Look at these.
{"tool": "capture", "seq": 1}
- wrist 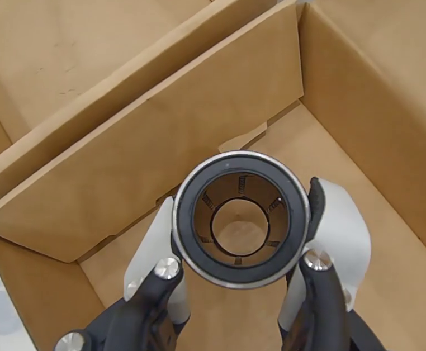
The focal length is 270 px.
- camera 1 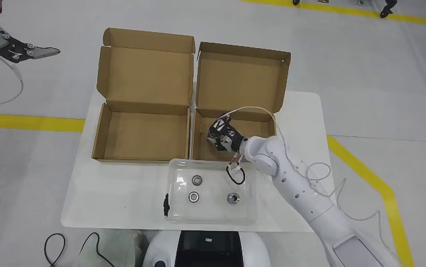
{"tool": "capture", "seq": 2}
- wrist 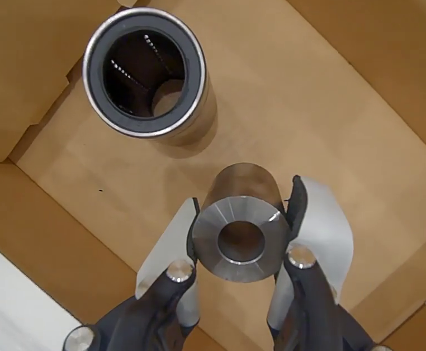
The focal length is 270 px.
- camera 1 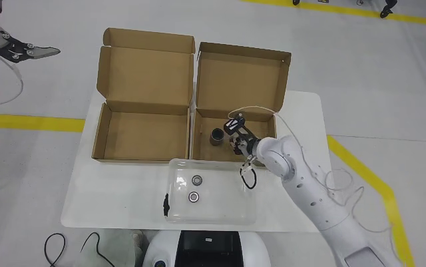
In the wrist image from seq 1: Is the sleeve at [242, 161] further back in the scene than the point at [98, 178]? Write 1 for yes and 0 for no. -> 0
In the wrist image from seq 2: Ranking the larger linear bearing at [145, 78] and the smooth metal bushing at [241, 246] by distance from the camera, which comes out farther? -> Of the larger linear bearing at [145, 78] and the smooth metal bushing at [241, 246], the more distant from the viewpoint is the larger linear bearing.
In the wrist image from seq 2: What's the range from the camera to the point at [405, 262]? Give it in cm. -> The point at [405, 262] lies at roughly 16.9 cm from the camera.
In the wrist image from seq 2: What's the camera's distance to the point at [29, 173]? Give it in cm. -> The image puts the point at [29, 173] at a depth of 19.4 cm.
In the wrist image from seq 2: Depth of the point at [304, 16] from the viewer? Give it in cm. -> From where the picture was taken, the point at [304, 16] is about 16.4 cm away.
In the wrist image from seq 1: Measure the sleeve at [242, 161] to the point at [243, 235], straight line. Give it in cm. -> The Euclidean distance from the sleeve at [242, 161] to the point at [243, 235] measures 8.5 cm.
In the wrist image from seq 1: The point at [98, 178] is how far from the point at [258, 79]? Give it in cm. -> The estimated distance from the point at [98, 178] to the point at [258, 79] is 10.7 cm.
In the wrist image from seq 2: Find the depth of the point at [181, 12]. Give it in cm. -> The range from the camera to the point at [181, 12] is 17.4 cm.
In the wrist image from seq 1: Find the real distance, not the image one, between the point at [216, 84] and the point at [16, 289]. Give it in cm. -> The point at [216, 84] and the point at [16, 289] sit about 14.9 cm from each other.
